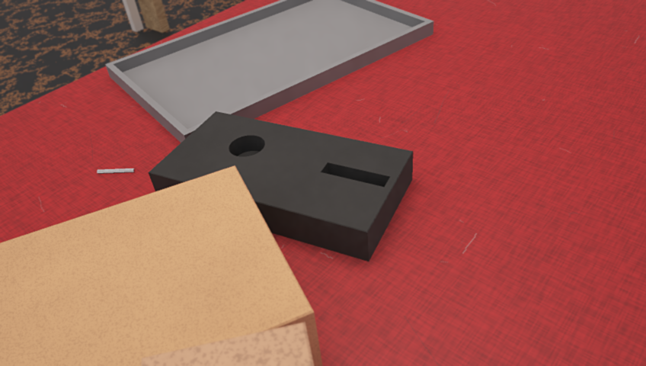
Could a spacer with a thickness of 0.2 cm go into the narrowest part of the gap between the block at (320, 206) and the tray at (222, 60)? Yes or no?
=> yes
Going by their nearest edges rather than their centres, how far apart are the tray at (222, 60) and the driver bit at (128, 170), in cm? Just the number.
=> 4.6
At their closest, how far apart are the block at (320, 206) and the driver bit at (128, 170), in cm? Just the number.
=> 4.1
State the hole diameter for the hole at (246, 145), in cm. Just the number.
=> 2.8
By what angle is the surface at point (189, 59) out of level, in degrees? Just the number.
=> 0
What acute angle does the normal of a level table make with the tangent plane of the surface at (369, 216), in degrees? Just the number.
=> 89
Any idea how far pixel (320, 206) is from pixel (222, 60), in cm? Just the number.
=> 29.1
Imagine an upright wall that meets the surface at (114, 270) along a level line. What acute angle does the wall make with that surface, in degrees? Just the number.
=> 90
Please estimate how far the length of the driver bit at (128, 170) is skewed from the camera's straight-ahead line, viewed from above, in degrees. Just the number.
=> 83
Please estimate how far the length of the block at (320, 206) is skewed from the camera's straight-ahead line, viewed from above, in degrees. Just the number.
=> 60
